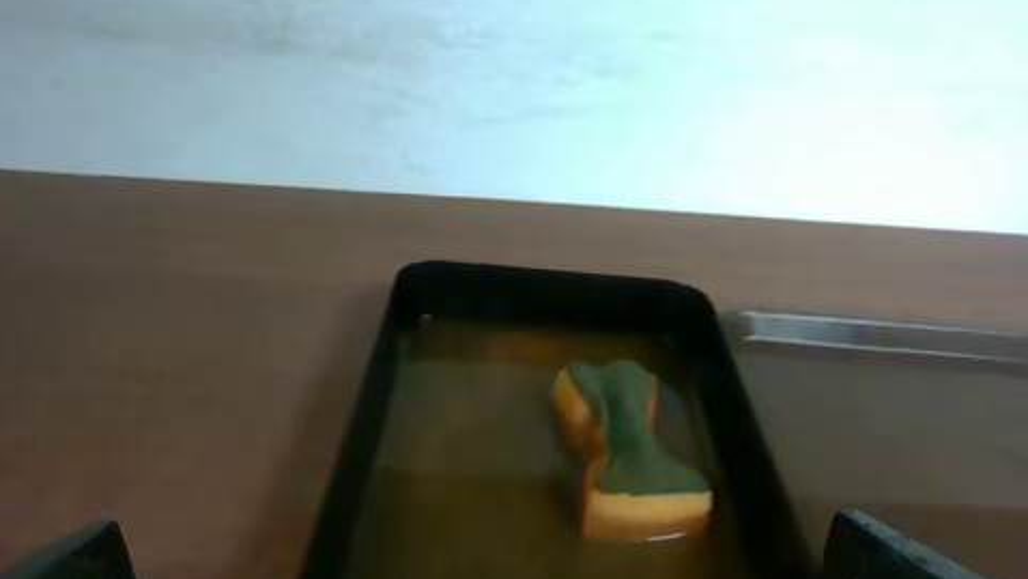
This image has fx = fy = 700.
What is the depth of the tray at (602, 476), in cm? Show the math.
True size ≈ 19.5 cm
Endpoints: (334, 476), (777, 476)
Size in the image = 777 - 334 = 443 px
Depth = focal length × true size / size in the image = 700 × 19.5 / 443 = 30.8 cm
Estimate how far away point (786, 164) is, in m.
0.599
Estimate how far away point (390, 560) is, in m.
0.296
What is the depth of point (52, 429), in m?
0.352
